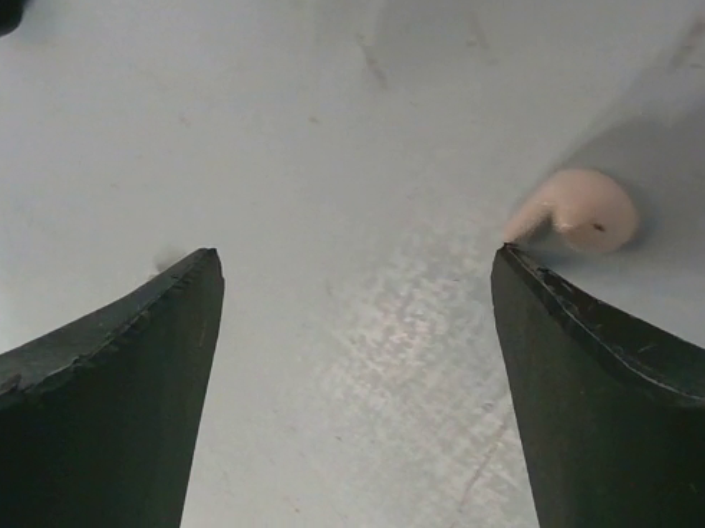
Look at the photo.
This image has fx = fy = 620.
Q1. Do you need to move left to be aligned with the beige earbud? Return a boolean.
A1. False

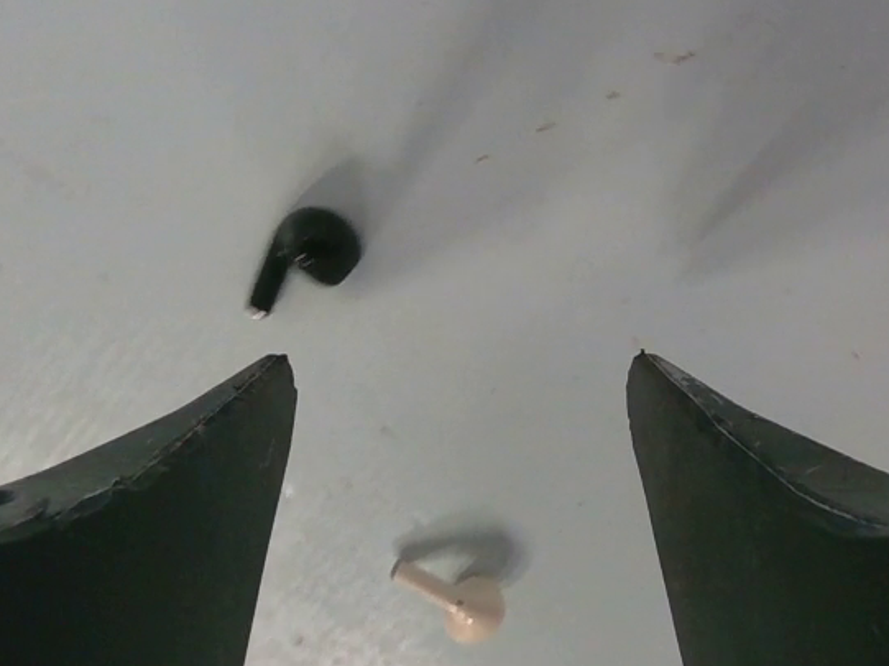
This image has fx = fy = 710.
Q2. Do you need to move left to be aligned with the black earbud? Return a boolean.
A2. True

